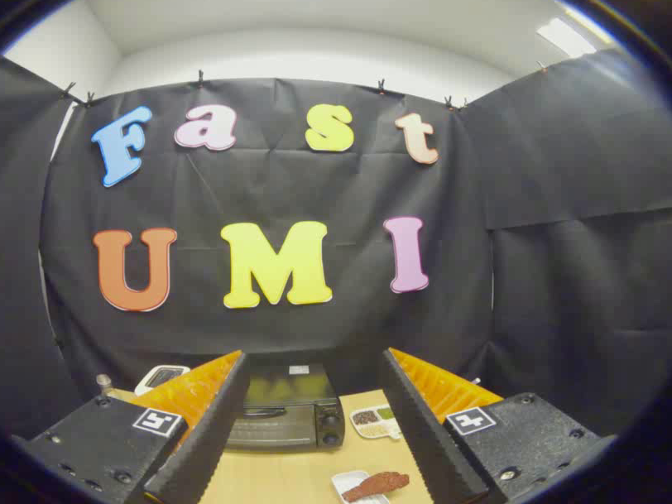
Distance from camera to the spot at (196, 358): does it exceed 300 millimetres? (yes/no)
Yes
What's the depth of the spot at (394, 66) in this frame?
1083 millimetres
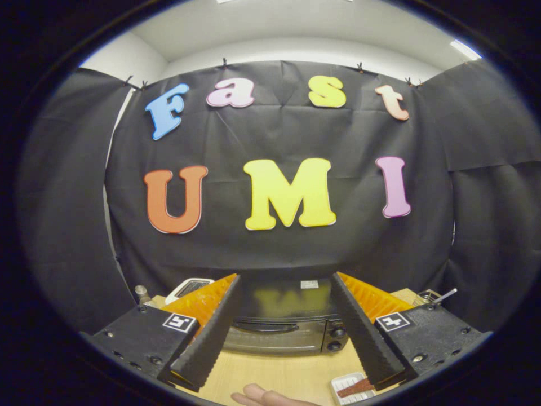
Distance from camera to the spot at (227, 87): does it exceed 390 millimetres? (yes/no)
Yes
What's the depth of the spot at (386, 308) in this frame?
71 millimetres
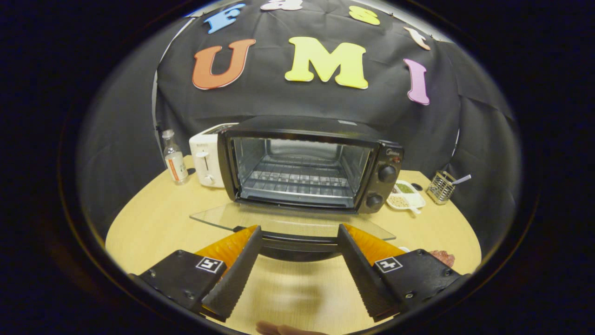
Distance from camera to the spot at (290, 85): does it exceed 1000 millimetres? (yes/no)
No
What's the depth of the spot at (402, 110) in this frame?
537 millimetres
